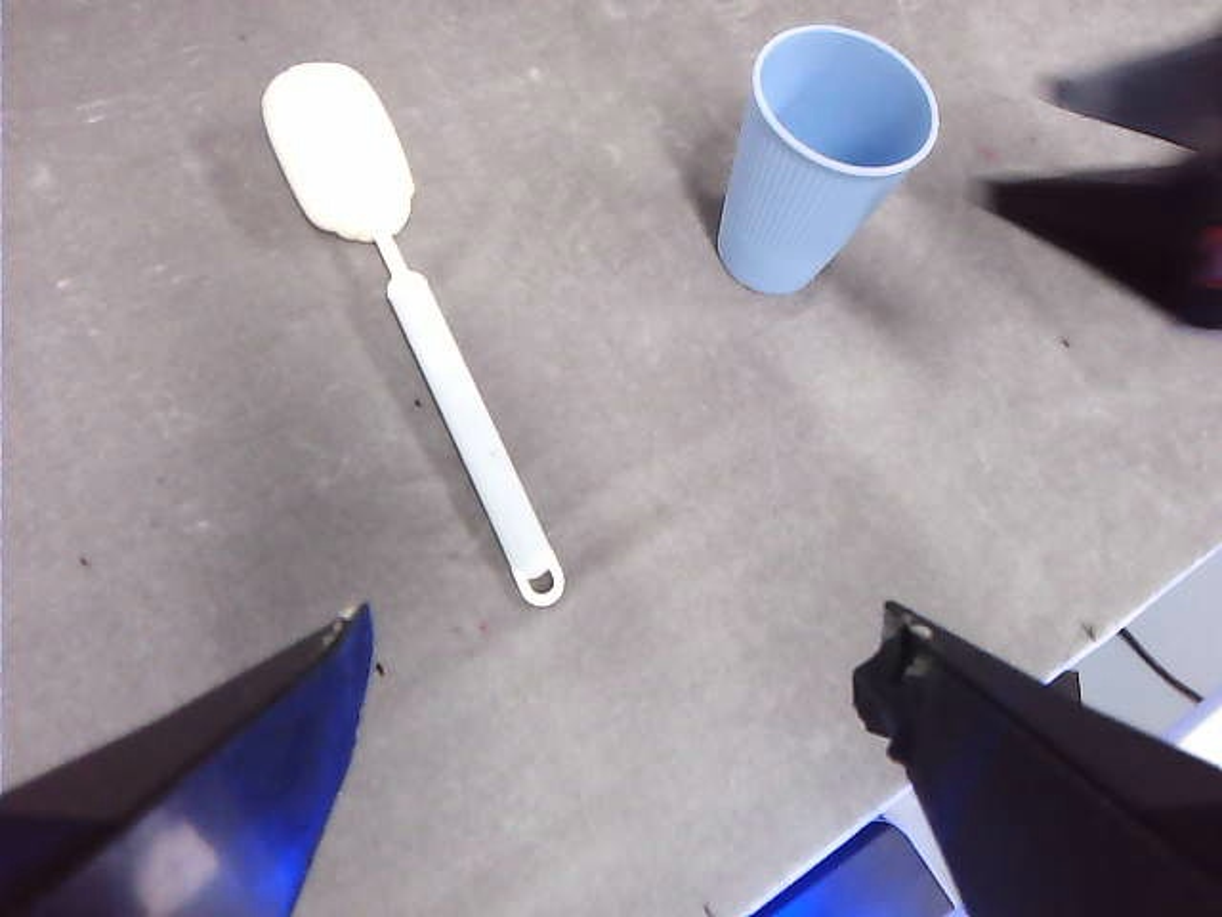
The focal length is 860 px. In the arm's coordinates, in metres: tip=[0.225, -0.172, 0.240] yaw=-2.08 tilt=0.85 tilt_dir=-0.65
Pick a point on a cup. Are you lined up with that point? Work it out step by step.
Cup: at (842, 115)
Going straight down, the gripper lands at: (538, 805)
Error right in the picture ≈ 0.127 m
Error up in the picture ≈ 0.297 m
Picture right, in the arm's axes = (cos(yaw), sin(yaw)) = (cos(-2.08), sin(-2.08)) = (-0.487, -0.873)
Picture up, in the arm's axes = (-sin(yaw), cos(yaw)) = (0.873, -0.487)
Move = error right × picture right + error up × picture up = 0.127 × (-0.487, -0.873) + 0.297 × (0.873, -0.487) = (0.197, -0.256) m
Goal = tip + move = (0.225, -0.172) + (0.197, -0.256) = (0.422, -0.428) m
Distance to move = √(0.197² + (-0.256)²) = 0.323 m
Lined up (within 0.02 m)? 0.323 ≥ 0.02, so no
